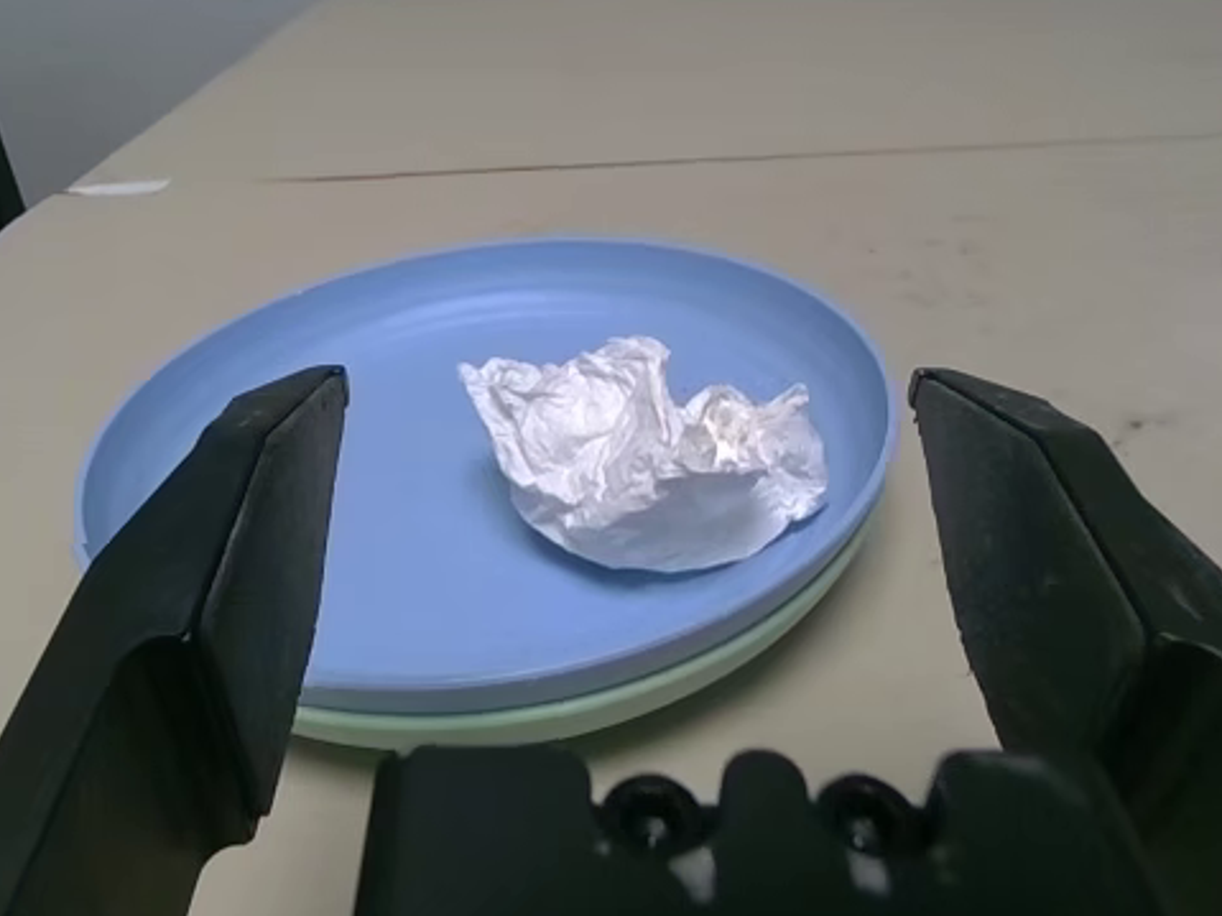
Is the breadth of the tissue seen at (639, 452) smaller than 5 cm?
no
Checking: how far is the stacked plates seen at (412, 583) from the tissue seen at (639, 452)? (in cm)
Straight line: 6.5 cm.
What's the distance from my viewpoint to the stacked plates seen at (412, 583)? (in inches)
Roughly 8.9 in.
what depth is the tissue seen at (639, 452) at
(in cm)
About 20.1 cm from the camera.
